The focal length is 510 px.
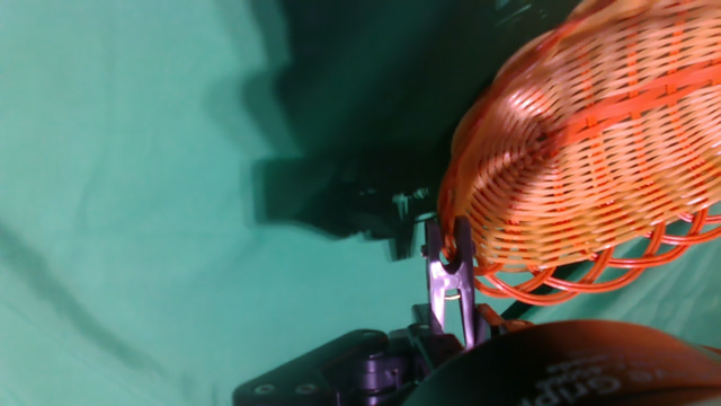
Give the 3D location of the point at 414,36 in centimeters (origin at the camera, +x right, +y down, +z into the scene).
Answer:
(1.7, -6.3, 19.2)

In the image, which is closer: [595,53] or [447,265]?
[447,265]

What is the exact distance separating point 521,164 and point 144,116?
0.156 metres

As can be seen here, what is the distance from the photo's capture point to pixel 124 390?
25.6cm

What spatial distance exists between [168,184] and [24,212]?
52 mm

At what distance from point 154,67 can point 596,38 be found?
0.166m

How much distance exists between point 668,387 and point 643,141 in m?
0.199

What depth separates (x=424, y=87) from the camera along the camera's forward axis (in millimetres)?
206

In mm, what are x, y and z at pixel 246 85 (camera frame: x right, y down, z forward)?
(-44, -43, 185)

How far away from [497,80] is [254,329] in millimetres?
167

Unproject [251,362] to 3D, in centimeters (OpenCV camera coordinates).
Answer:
(-6.1, 8.3, 27.0)

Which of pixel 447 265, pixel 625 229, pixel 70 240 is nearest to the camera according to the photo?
pixel 447 265

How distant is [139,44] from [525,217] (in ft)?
0.588

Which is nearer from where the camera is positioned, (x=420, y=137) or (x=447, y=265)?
(x=447, y=265)

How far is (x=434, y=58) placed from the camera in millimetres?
199

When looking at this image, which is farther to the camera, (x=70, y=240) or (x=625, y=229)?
(x=625, y=229)

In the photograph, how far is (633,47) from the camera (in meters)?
0.213

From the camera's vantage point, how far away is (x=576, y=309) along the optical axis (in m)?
0.321

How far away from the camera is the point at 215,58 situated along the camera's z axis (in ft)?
0.580

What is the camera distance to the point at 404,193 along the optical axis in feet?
0.767

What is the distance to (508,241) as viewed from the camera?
242 millimetres

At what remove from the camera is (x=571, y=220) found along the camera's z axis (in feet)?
0.827

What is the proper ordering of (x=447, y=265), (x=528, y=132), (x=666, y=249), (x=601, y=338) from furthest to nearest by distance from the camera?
(x=666, y=249)
(x=528, y=132)
(x=447, y=265)
(x=601, y=338)
